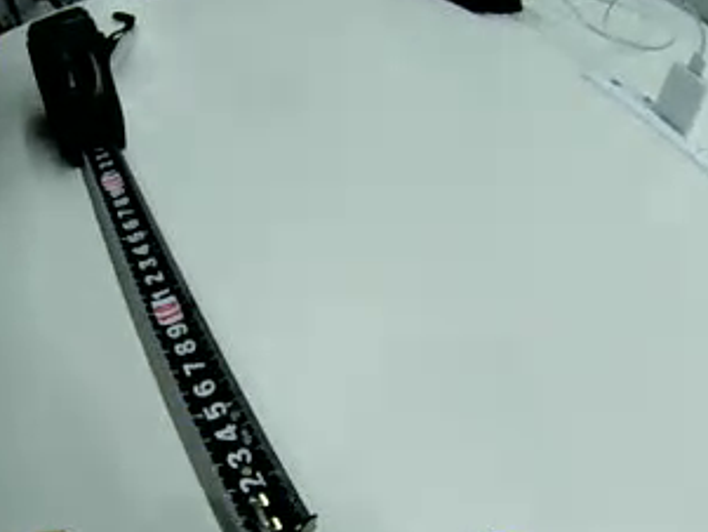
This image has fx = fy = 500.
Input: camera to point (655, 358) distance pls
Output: Around 206 mm.
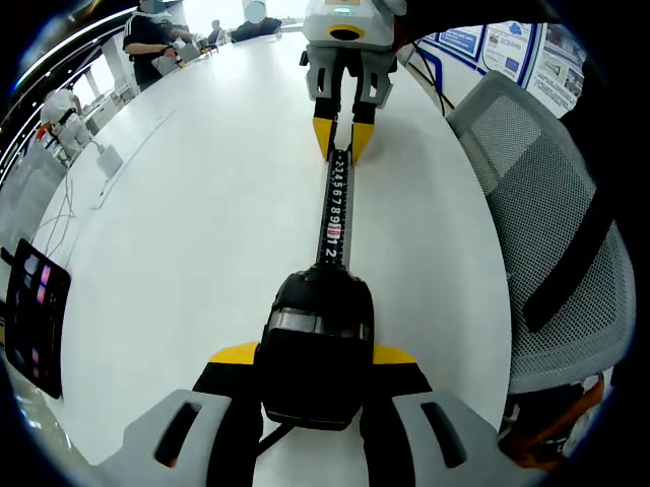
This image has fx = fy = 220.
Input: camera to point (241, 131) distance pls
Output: Around 269 mm.
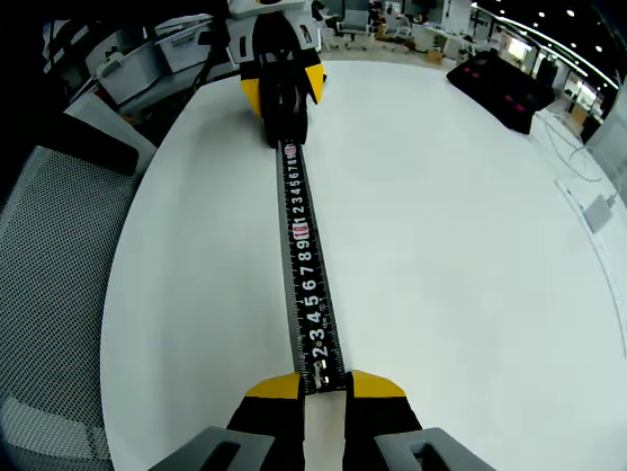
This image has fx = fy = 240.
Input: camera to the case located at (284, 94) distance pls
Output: Around 213 mm.
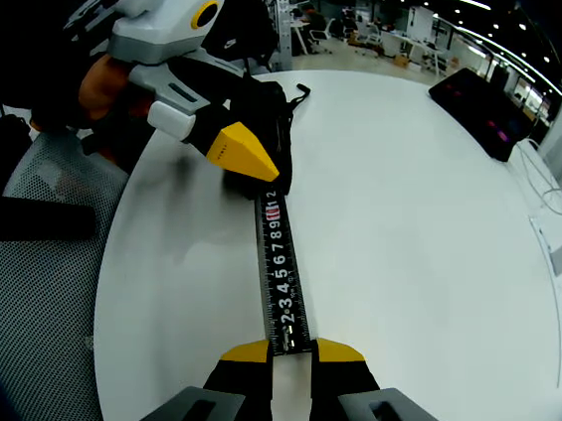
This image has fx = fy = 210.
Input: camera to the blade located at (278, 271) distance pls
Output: Around 118 mm.
